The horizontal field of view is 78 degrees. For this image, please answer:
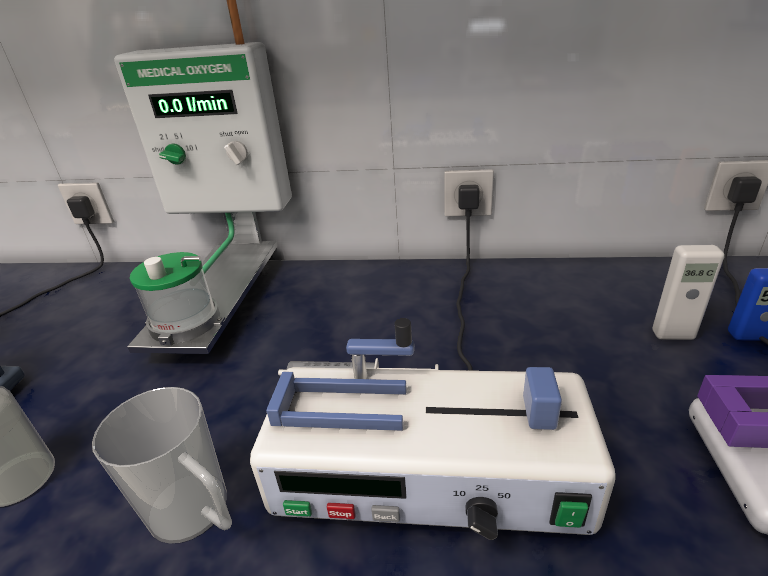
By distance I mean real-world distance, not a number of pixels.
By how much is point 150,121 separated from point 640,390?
817 mm

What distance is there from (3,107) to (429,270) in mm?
820

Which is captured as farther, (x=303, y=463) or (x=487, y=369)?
(x=487, y=369)

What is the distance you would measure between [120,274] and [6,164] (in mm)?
290

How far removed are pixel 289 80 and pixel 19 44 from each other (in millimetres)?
457

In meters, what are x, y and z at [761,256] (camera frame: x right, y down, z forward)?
(0.667, -0.056, 0.841)

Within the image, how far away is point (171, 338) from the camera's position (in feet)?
2.191

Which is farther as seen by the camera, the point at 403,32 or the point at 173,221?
the point at 173,221

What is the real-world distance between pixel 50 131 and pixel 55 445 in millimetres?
593

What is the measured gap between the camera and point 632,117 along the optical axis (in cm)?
75.2

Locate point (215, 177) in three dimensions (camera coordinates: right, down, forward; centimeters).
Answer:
(-28.5, -18.7, 80.4)

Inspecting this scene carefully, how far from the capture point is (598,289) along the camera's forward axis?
790 mm

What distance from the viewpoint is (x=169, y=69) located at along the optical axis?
717mm

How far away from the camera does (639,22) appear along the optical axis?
0.684m

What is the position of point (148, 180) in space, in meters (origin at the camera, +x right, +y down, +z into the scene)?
(-0.445, -0.203, 0.900)

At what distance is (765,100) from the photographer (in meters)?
0.719

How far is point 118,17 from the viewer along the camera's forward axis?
2.472ft

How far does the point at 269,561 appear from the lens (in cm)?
44.5

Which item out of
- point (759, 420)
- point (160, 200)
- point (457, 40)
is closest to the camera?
point (759, 420)

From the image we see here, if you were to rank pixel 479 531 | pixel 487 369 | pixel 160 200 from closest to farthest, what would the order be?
pixel 479 531 → pixel 487 369 → pixel 160 200

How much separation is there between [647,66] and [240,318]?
74.3 centimetres

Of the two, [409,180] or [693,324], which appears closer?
[693,324]

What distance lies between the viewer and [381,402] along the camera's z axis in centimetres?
47.1
